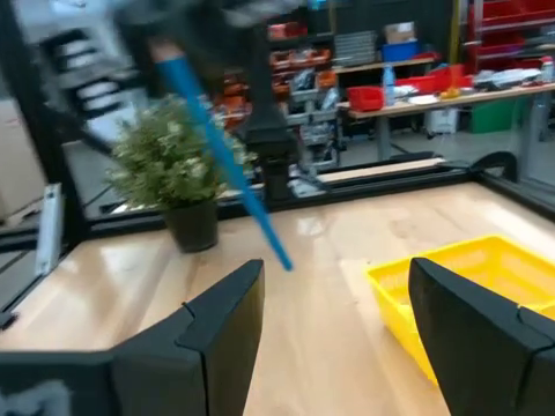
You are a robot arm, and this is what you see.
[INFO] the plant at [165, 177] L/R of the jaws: Left
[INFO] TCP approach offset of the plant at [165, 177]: 37 cm
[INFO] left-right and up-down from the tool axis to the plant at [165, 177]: Left by 18 cm / down by 7 cm
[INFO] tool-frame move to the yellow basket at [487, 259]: Right by 18 cm / down by 12 cm / forward by 24 cm
